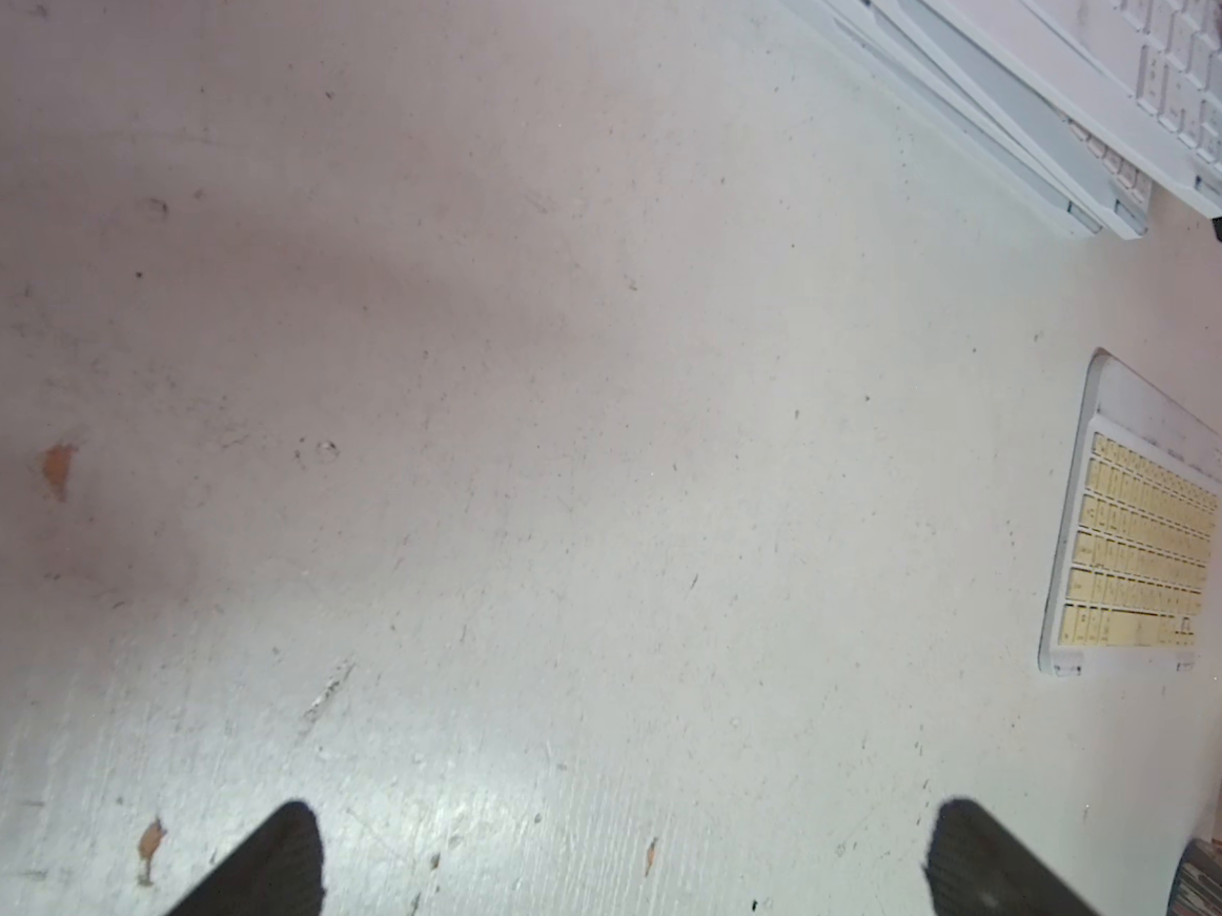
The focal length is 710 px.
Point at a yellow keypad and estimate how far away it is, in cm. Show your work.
Pixel: (1140, 548)
Endpoints: (1117, 649), (1162, 393)
Size in the image = √((1162 - 1117)² + (649 - 393)²) = 260 px
Real size ≈ 13.7 cm
Depth = focal length · real size / size in the image = 710 · 13.7 / 260 = 37.4 cm
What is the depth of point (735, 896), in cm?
21.7
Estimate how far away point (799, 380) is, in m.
0.211
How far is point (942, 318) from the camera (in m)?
0.256
